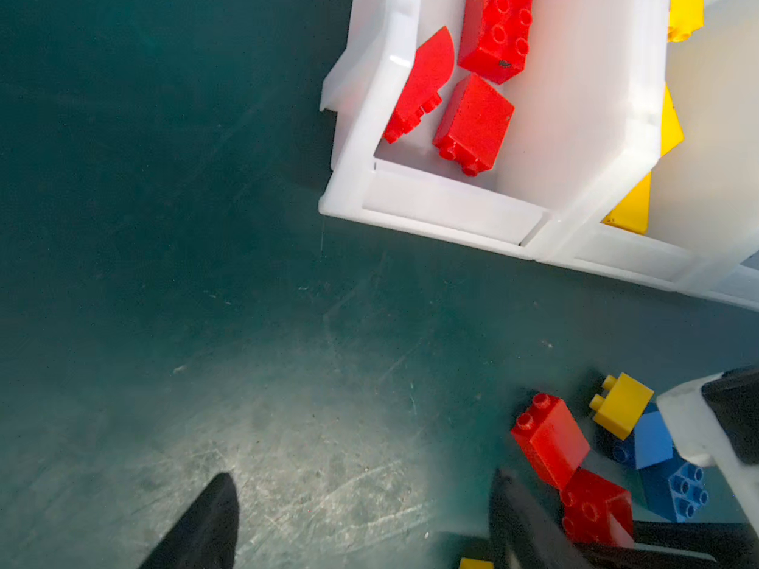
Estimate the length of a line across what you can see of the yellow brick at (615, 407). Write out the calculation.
Actual size ≈ 3.4 cm
Endpoints: (603, 427), (634, 379)
Apparent size = √((634 - 603)² + (427 - 379)²) = 57 px
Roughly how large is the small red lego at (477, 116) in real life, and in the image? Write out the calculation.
Actual size ≈ 4.2 cm
Endpoints: (459, 162), (490, 86)
Apparent size = √((490 - 459)² + (162 - 86)²) = 82 px
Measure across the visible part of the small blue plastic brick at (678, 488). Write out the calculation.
Actual size ≈ 4.0 cm
Endpoints: (645, 496), (703, 484)
Apparent size = √((703 - 645)² + (496 - 484)²) = 59 px
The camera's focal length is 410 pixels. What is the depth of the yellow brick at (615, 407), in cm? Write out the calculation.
Depth = focal length × actual size / apparent size = 410 × 3.4 / 57 = 24.5 cm
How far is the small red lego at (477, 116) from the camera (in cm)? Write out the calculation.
Depth = focal length × actual size / apparent size = 410 × 4.2 / 82 = 21.0 cm
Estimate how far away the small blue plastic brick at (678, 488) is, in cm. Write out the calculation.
Depth = focal length × actual size / apparent size = 410 × 4.0 / 59 = 27.8 cm
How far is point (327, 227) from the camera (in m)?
0.198
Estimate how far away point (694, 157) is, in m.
0.251
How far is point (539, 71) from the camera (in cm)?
21.7
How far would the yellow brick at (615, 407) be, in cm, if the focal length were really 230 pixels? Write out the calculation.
Depth = focal length × actual size / apparent size = 230 × 3.4 / 57 = 13.7 cm
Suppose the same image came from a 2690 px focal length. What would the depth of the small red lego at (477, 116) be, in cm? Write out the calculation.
Depth = focal length × actual size / apparent size = 2690 × 4.2 / 82 = 137.8 cm
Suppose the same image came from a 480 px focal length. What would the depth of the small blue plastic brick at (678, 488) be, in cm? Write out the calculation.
Depth = focal length × actual size / apparent size = 480 × 4.0 / 59 = 32.5 cm
